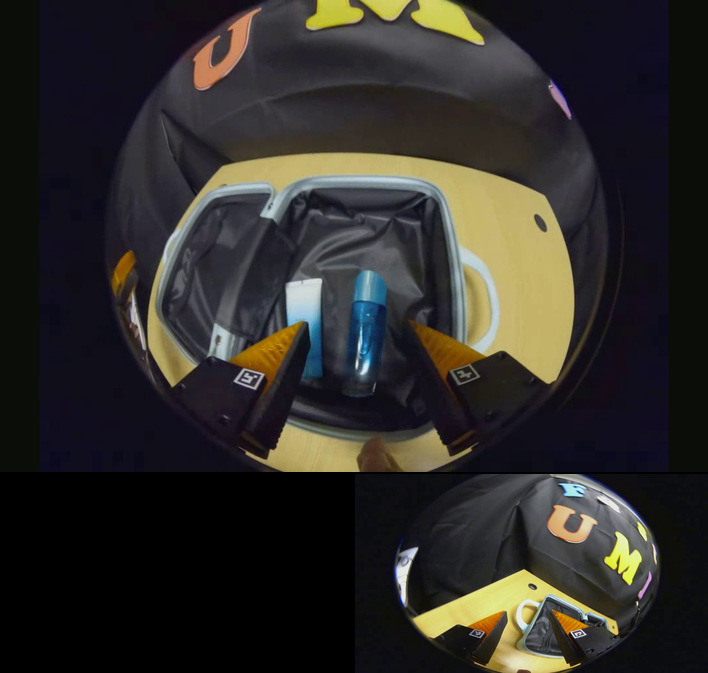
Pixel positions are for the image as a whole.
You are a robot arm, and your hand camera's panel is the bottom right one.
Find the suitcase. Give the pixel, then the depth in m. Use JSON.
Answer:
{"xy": [542, 628], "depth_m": 0.189}

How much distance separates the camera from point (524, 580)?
45.5 centimetres

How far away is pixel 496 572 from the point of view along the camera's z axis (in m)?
0.66

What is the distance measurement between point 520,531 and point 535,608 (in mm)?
516

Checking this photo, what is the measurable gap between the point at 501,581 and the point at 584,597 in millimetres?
516

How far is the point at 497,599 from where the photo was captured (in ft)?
0.89

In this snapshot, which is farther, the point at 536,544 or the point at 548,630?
the point at 536,544

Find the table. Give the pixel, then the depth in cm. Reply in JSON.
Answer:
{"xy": [487, 601], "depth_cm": 24.4}

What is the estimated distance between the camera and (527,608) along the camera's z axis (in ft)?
0.97

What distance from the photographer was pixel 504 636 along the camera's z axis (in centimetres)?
16.5

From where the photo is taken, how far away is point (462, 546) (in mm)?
361

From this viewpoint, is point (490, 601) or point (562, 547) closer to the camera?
point (490, 601)

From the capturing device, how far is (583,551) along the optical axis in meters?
0.42

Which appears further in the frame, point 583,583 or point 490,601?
point 583,583

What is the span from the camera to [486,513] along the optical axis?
0.33m

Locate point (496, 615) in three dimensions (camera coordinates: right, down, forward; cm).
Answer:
(-5.3, 7.1, 11.3)

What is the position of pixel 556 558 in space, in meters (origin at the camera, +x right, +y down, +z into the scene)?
(0.147, -0.104, 0.490)

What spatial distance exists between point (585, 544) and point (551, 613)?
1.578 ft

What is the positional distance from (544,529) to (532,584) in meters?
0.38
